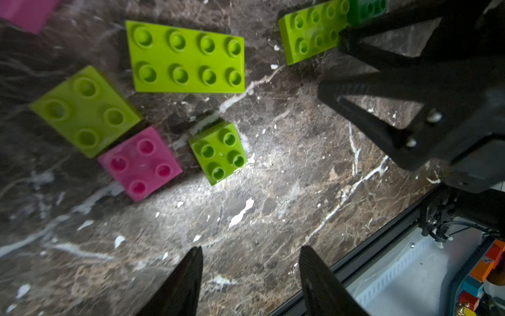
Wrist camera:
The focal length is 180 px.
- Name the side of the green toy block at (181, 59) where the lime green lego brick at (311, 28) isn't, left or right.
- Left
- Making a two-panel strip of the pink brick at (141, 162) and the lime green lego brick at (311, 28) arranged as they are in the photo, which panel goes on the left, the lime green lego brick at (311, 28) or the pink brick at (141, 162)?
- The pink brick
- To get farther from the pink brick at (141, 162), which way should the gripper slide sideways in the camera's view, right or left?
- Right
